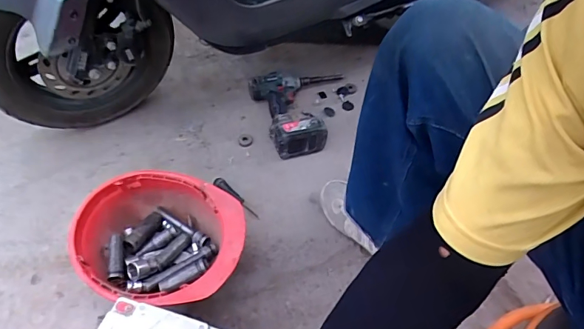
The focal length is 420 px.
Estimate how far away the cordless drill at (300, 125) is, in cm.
101.7
